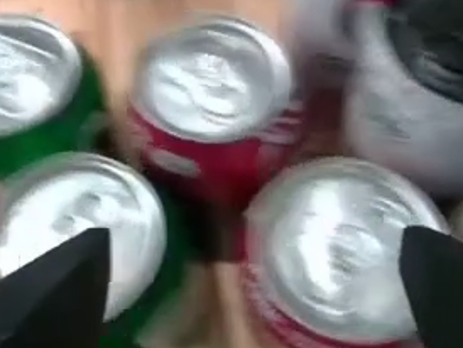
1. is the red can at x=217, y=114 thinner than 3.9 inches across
yes
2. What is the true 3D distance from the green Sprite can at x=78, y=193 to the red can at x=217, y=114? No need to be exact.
roughly 2 inches
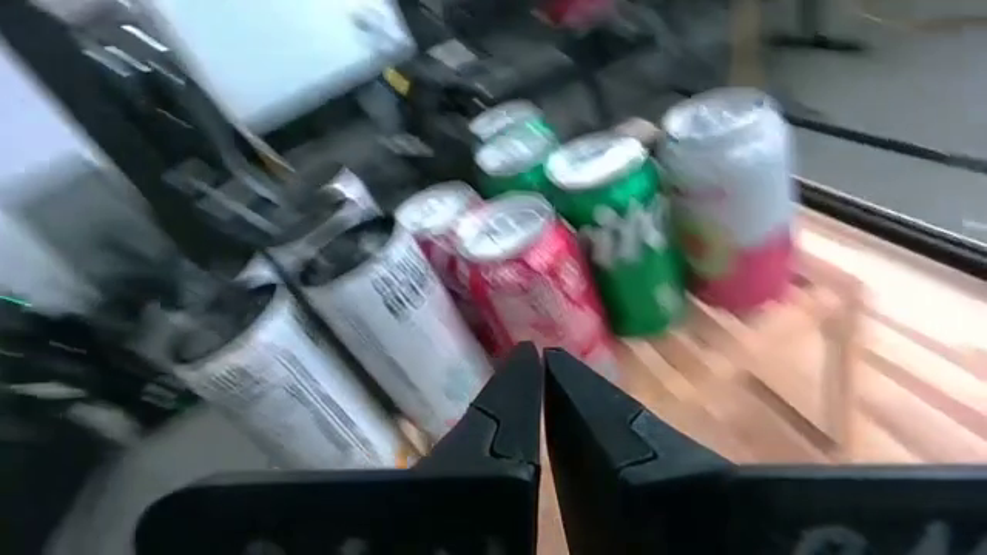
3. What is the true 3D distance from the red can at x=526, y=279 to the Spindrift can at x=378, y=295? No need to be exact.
roughly 3 inches
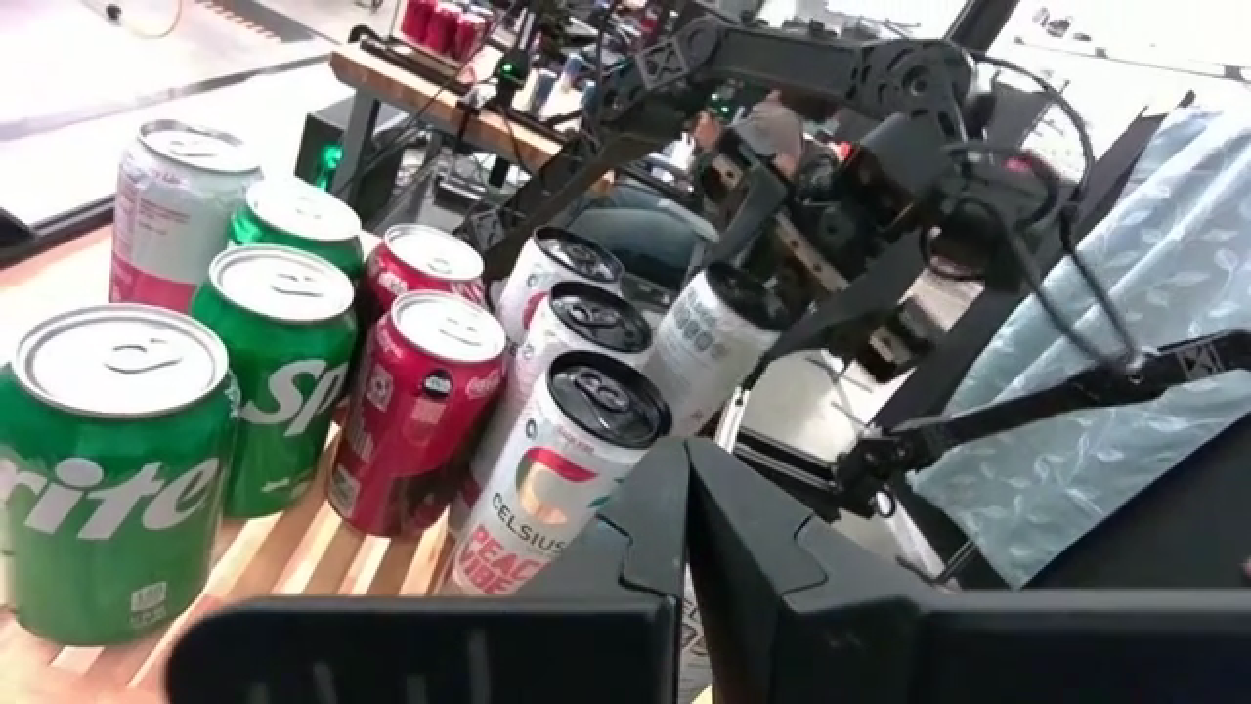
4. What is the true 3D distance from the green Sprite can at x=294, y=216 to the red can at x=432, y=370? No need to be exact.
roughly 4 inches
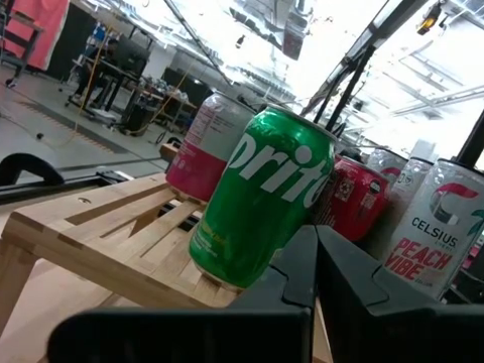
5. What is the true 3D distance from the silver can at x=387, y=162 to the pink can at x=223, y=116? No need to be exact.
roughly 8 inches
